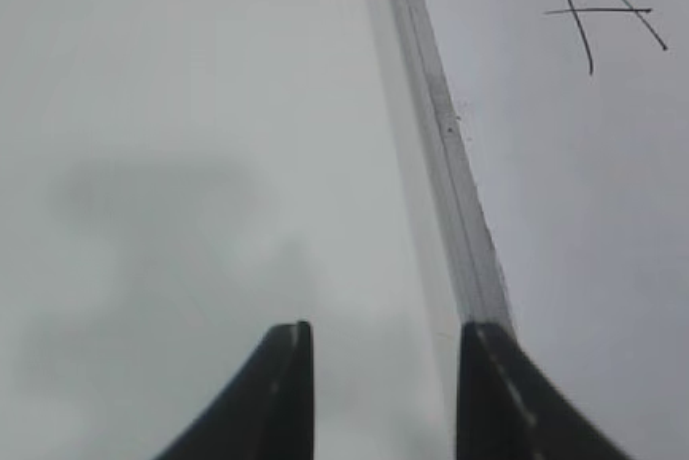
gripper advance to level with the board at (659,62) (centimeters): 36.7
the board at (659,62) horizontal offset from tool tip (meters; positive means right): 0.168
